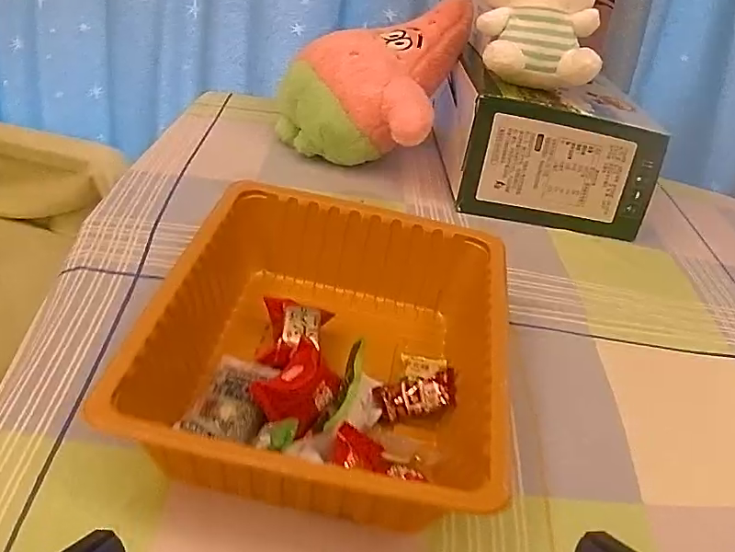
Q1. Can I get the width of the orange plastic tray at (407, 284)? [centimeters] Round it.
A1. 22 centimeters.

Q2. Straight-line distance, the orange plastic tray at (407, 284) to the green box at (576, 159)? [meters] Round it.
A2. 0.25 meters.

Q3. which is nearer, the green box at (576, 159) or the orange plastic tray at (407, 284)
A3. The orange plastic tray.

